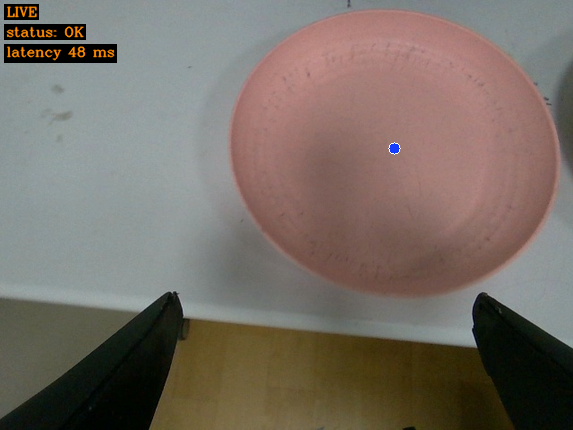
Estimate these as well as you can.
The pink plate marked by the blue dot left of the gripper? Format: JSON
{"result": false}

